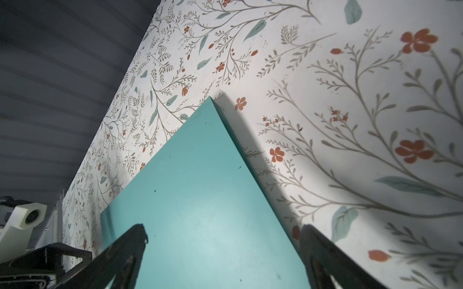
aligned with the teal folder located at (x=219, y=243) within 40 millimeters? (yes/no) no
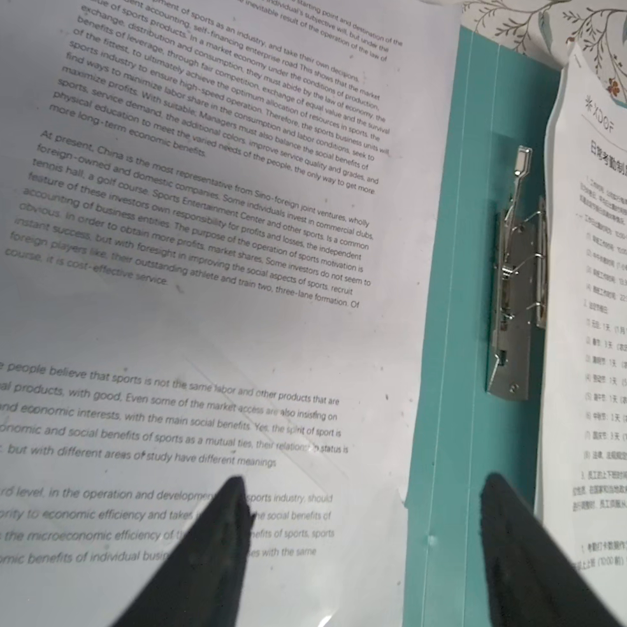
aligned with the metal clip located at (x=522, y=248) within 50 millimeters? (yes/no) no
